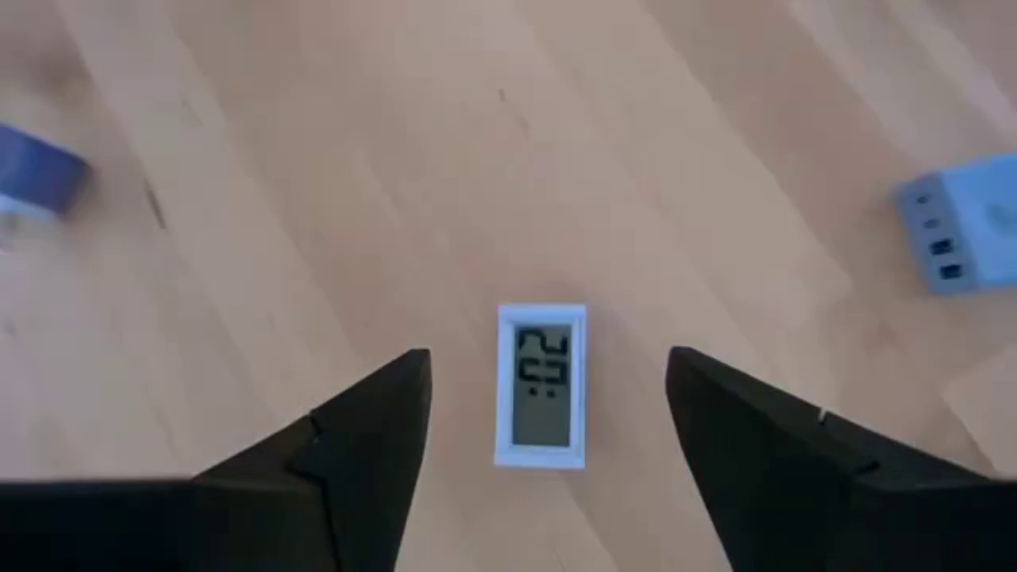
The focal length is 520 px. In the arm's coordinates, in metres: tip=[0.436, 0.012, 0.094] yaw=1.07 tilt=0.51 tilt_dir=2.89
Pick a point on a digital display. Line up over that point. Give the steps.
Digital display: at (542, 386)
Where the gripper would land: (565, 362)
Offset right in the picture: about -0.009 m
Offset up in the picture: about -0.009 m
Picture right, in the arm's axes = (cos(yaw), sin(yaw)) = (cos(1.07), sin(1.07)) = (0.480, 0.877)
Picture up, in the arm's axes = (-sin(yaw), cos(yaw)) = (-0.877, 0.480)
Move = offset right * picture right + offset up * picture up = -0.009 * (0.480, 0.877) + (-0.009) * (-0.877, 0.480) = (0.004, -0.012) m
Target = tip + move = (0.436, 0.012) + (0.004, -0.012) = (0.440, 0.000) m
Distance to move = sqrt(0.004^2 + (-0.012)^2) = 0.013 m
Lined up already (within 0.02 m)? 0.013 < 0.02, so yes
